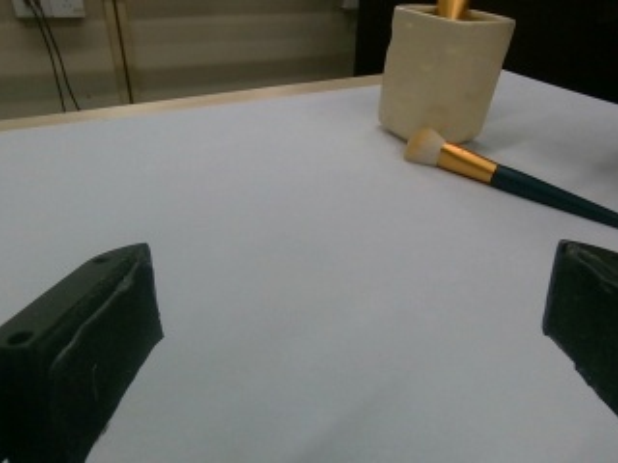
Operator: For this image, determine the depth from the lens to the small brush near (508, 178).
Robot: 322 millimeters
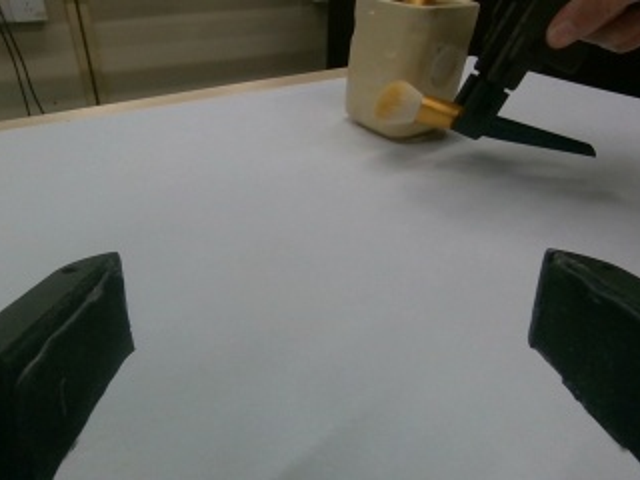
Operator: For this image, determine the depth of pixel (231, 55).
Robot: 1614 millimeters
